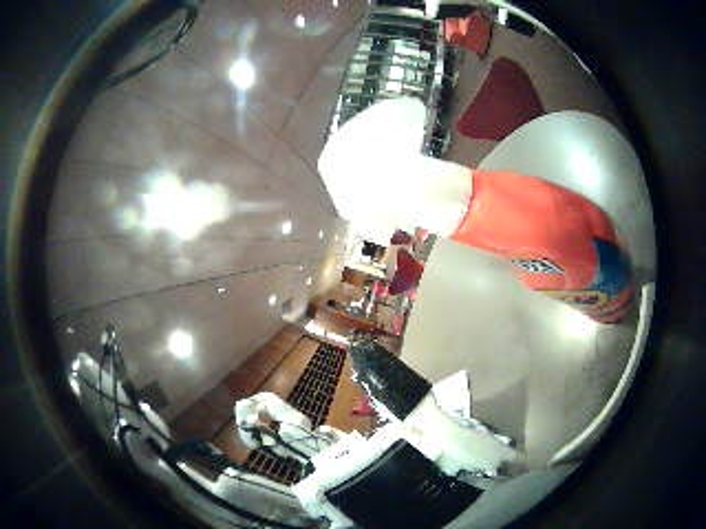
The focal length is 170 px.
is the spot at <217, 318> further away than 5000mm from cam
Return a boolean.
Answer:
False
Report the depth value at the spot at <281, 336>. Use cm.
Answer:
Roughly 433.5cm.
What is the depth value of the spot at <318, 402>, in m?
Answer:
Roughly 2.725m from the viewpoint.
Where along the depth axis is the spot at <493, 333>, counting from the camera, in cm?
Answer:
Roughly 22.5cm.
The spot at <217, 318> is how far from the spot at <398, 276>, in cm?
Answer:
Roughly 279.2cm.
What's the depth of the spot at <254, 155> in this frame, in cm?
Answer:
Depth: 199.1cm.
